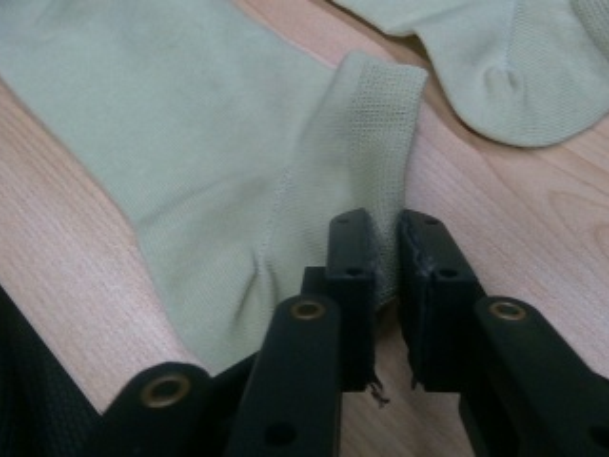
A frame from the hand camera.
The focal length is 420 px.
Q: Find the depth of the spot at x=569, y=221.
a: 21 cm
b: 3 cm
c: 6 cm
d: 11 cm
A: d
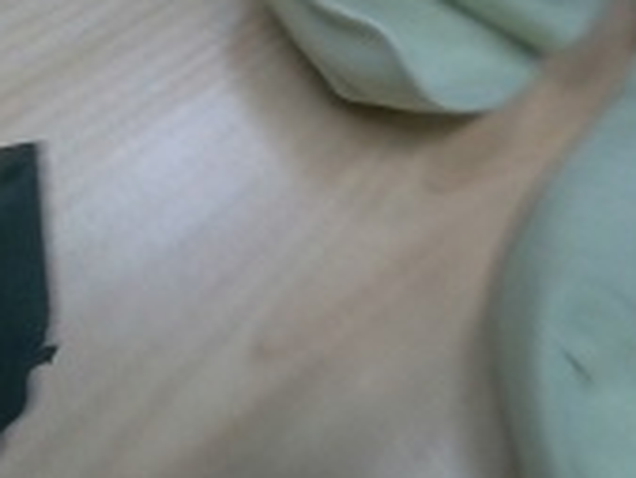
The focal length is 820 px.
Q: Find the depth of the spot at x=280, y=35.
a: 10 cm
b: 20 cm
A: b
